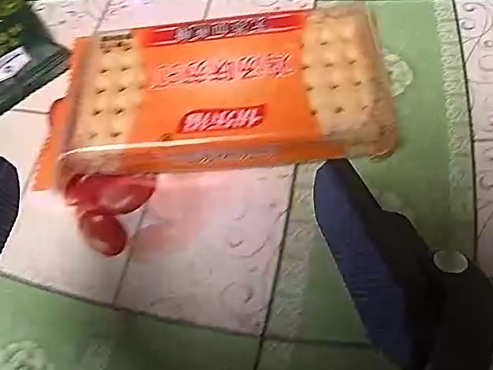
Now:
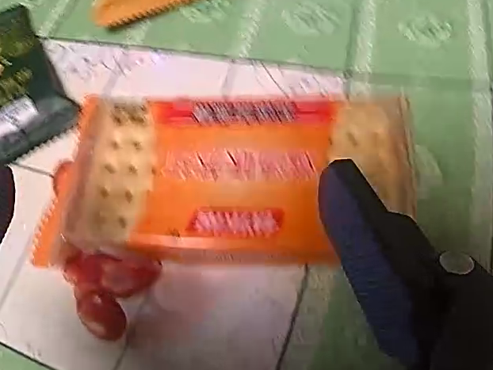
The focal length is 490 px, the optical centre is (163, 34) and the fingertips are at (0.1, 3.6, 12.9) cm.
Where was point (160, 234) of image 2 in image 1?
[152, 139]
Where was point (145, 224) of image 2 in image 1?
[137, 133]
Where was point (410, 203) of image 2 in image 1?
[385, 94]
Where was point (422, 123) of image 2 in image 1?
[389, 33]
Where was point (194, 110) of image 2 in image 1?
[176, 31]
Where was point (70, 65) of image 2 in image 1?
[58, 19]
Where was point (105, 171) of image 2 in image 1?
[97, 94]
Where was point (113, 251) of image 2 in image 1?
[109, 167]
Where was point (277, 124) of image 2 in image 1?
[252, 34]
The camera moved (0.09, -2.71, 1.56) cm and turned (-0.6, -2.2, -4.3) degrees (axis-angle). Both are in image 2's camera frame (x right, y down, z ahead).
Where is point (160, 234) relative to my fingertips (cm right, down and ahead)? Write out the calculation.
Match in image 1: (152, 139)
Lens distortion: too large to triangulate
Depth by eye ≈ 13.3 cm
Right of the camera ≈ -0.1 cm
Down from the camera ≈ 5.8 cm
Offset = (right, down, depth) - fingertips = (-0.1, 5.8, 13.3) - (0.1, 3.6, 12.9) = (-0.2, 2.2, 0.4) cm
If I closed now, would that point be between the fingertips? no
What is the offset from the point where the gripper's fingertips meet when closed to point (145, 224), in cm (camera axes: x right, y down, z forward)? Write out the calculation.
Match in image 1: (137, 133)
Lens distortion: too large to triangulate
Depth by eye ≈ 13.6 cm
Right of the camera ≈ -0.5 cm
Down from the camera ≈ 5.6 cm
Offset = (right, down, depth) - fingertips = (-0.5, 5.6, 13.6) - (0.1, 3.6, 12.9) = (-0.6, 2.0, 0.7) cm
If I closed now, would that point be between the fingertips? no
